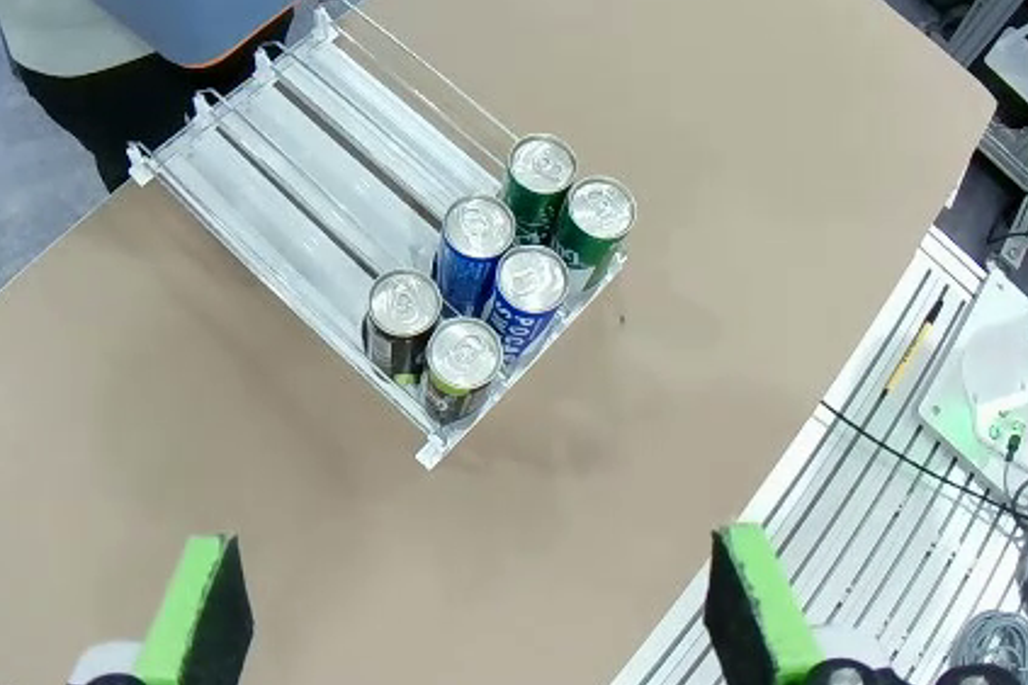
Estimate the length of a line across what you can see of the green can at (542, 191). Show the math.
Actual span ≈ 4.3 cm
Opposite edges: (507, 180), (562, 198)
Apparent span = √((562 − 507)² + (198 − 180)²) = 58 px
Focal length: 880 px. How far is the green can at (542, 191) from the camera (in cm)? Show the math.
Depth = focal length × actual span ÷ apparent span = 880 × 4.3 ÷ 58 = 65.2 cm
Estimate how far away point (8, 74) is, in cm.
179.3
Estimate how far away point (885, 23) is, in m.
0.954
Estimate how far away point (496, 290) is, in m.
0.601
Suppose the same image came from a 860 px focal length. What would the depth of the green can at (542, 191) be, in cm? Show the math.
Depth = focal length × actual span ÷ apparent span = 860 × 4.3 ÷ 58 = 63.8 cm
